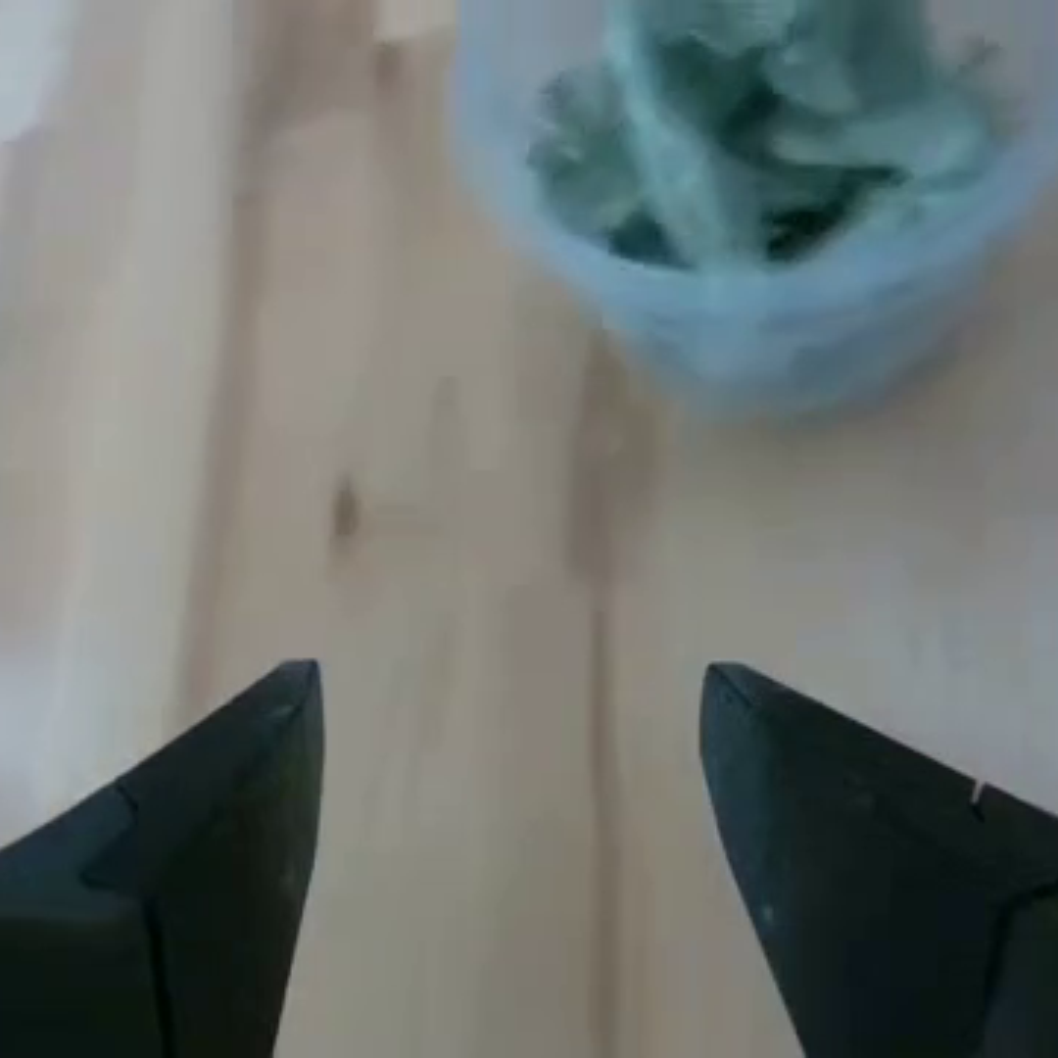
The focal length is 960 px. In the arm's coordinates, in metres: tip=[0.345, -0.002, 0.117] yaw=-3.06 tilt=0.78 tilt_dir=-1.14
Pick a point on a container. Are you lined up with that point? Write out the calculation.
Container: pixel (745, 365)
Going straight down, the gripper lands at: (645, 802)
Error right in the image ≈ 0.033 m
Error up in the image ≈ 0.081 m
Image right, in the arm's axes = (cos(yaw), sin(yaw)) = (cos(-3.06), sin(-3.06)) = (-0.997, -0.082)
Image up, in the arm's axes = (-sin(yaw), cos(yaw)) = (0.082, -0.997)
Move = error right × image right + error up × image up = 0.033 × (-0.997, -0.082) + 0.081 × (0.082, -0.997) = (-0.026, -0.083) m
New position = tip + move = (0.345, -0.002) + (-0.026, -0.083) = (0.319, -0.085) m
Length of the move = √((-0.026)² + (-0.083)²) = 0.087 m
Lined up (within 0.02 m)? 0.087 ≥ 0.02, so no
